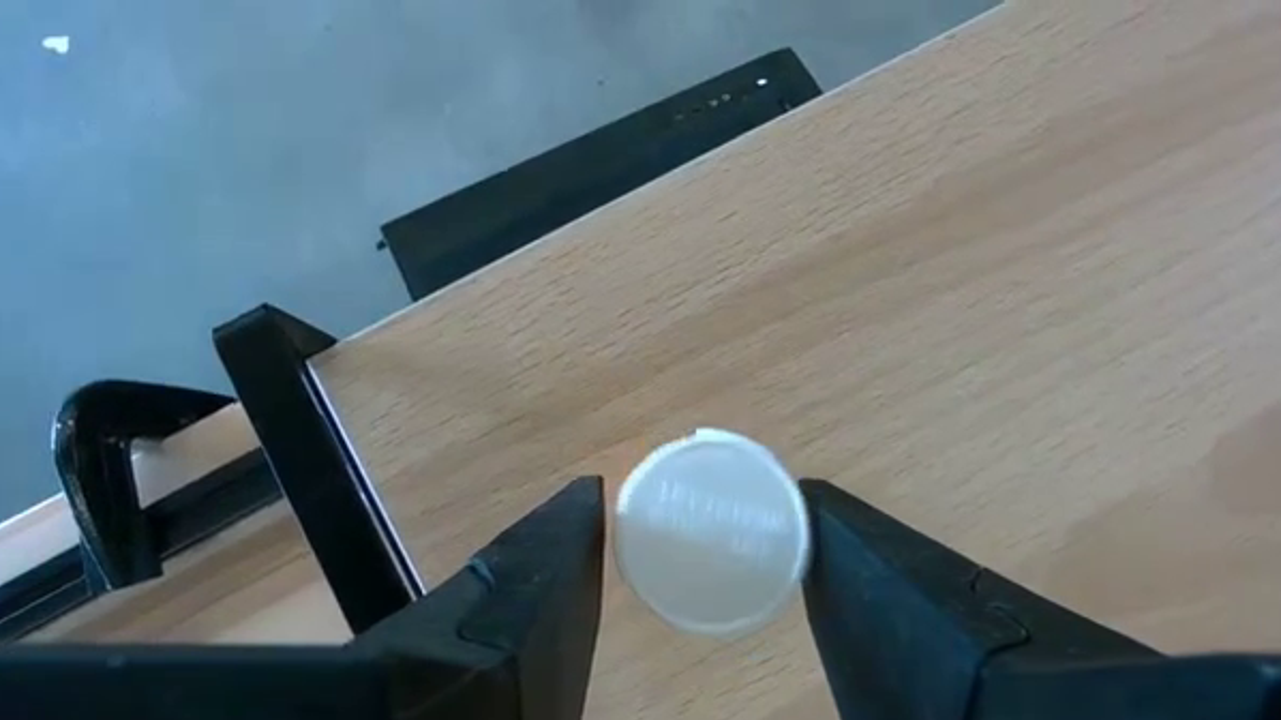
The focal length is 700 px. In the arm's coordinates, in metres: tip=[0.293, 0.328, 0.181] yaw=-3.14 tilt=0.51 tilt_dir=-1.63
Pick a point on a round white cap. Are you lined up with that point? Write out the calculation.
Round white cap: at (710, 532)
Going straight down, the gripper lands at: (713, 512)
Gap right in the image ≈ -0.003 m
Gap up in the image ≈ -0.003 m
Image right, in the arm's axes = (cos(yaw), sin(yaw)) = (cos(-3.14), sin(-3.14)) = (-1.000, -0.002)
Image up, in the arm's axes = (-sin(yaw), cos(yaw)) = (0.002, -1.000)
Move = gap right · image right + gap up · image up = -0.003 · (-1.000, -0.002) + (-0.003) · (0.002, -1.000) = (0.003, 0.003) m
Target = tip + move = (0.293, 0.328) + (0.003, 0.003) = (0.296, 0.331) m
Length of the move = √(0.003² + 0.003²) = 0.004 m
Lined up (within 0.02 m)? 0.004 < 0.02, so yes
